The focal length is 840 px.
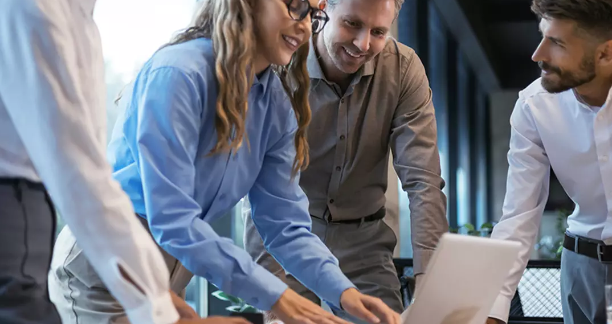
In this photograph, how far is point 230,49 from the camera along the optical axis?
6.00ft

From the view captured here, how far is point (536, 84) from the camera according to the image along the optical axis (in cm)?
274

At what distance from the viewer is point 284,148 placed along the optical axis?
2070 millimetres

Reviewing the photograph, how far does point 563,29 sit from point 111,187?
1784mm

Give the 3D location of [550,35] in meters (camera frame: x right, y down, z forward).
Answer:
(0.76, -0.39, 2.60)

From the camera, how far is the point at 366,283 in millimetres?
2772

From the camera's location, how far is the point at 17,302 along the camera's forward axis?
49.6 inches

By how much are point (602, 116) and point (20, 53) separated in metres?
1.89

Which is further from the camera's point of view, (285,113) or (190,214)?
(285,113)

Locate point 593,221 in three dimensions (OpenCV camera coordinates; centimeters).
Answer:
(90, 19, 261)

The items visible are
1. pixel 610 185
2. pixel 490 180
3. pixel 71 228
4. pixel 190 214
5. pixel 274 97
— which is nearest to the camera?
pixel 71 228

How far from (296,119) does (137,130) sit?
0.49 metres

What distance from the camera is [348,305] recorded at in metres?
1.88

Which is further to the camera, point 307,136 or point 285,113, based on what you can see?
point 307,136

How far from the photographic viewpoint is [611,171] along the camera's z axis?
8.34ft

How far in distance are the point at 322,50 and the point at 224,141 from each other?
108 cm

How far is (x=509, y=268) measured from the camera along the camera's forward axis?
5.67 feet

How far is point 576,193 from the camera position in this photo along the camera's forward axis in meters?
2.66

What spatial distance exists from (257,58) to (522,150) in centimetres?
110

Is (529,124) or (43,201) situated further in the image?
(529,124)

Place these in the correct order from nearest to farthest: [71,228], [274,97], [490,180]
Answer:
[71,228] → [274,97] → [490,180]

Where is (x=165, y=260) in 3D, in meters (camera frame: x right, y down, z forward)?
(-0.31, 0.22, 1.85)

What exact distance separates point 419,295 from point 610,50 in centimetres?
137
